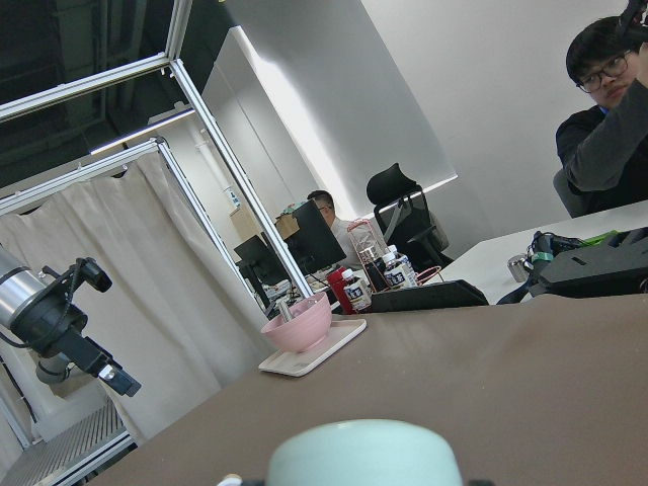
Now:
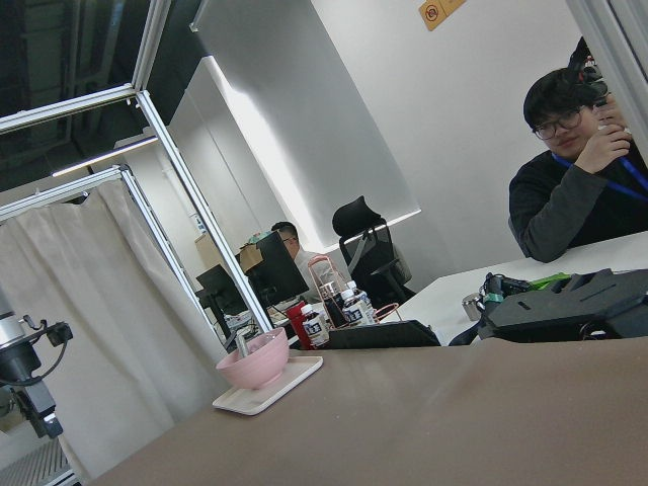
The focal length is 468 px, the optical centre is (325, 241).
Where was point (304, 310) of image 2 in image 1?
[345, 275]
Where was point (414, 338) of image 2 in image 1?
[461, 298]
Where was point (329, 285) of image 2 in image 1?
[369, 249]
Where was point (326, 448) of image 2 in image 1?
[377, 404]
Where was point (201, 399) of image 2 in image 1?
[245, 364]
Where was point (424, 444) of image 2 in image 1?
[480, 398]
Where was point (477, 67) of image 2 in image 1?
[517, 21]
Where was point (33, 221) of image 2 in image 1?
[77, 195]
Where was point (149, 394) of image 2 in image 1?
[195, 360]
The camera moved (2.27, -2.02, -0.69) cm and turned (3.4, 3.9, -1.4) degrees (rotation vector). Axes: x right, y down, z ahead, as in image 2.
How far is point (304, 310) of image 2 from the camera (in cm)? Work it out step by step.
Same point in image 1: (345, 275)
Lens distortion: small
Without the rotation = (345, 275) rotated by (-3.4, -3.9, 1.4) degrees = (312, 303)
Parallax in x = 312 − 304 = 8 px, too small to triangulate
Estimated depth ≈ 131.3 cm
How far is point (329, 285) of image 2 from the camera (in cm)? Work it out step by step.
Same point in image 1: (369, 249)
Lens distortion: small
Without the rotation = (369, 249) rotated by (-3.4, -3.9, 1.4) degrees = (337, 277)
Parallax in x = 337 − 329 = 8 px, too small to triangulate
Estimated depth ≈ 130.3 cm
